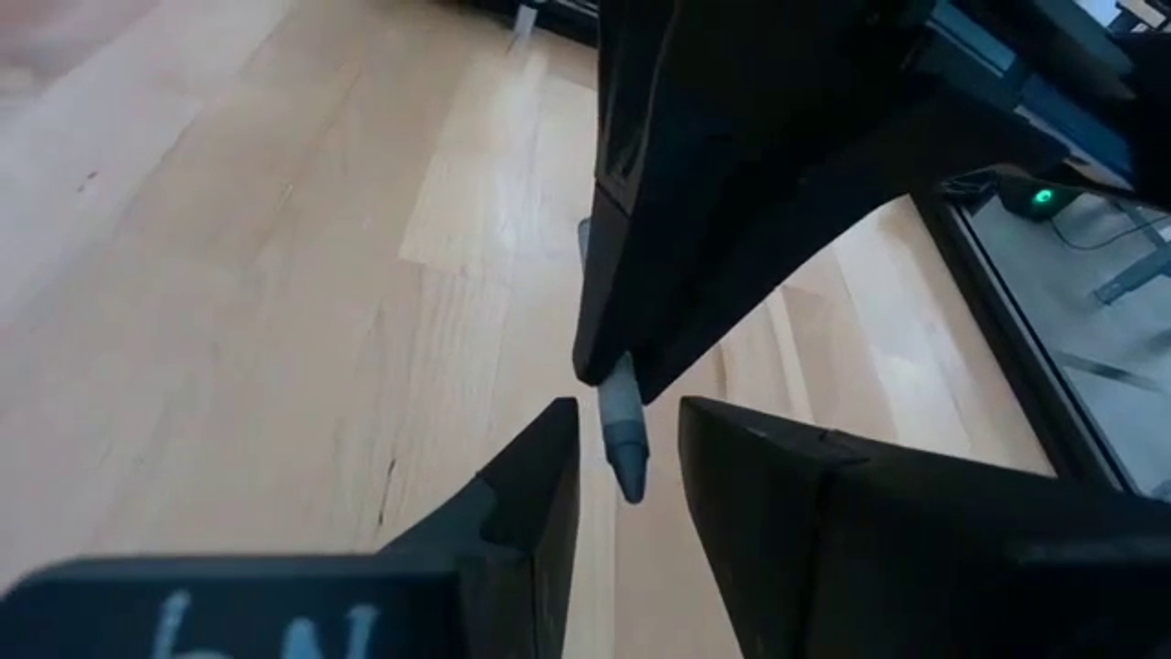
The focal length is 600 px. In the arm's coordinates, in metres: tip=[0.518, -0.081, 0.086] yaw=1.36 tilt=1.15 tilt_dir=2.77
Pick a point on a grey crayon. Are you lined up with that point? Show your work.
Grey crayon: pixel (619, 401)
Going straight down, the gripper lands at: (646, 428)
Gap right in the image ≈ -0.006 m
Gap up in the image ≈ 0.004 m
Image right, in the arm's axes = (cos(yaw), sin(yaw)) = (cos(1.36), sin(1.36)) = (0.209, 0.978)
Image up, in the arm's axes = (-sin(yaw), cos(yaw)) = (-0.978, 0.209)
Move = gap right · image right + gap up · image up = -0.006 · (0.209, 0.978) + 0.004 · (-0.978, 0.209) = (-0.005, -0.005) m
Target = tip + move = (0.518, -0.081) + (-0.005, -0.005) = (0.513, -0.086) m
Distance to move = √((-0.005)² + (-0.005)²) = 0.007 m
Lined up (within 0.02 m)? 0.007 < 0.02, so yes
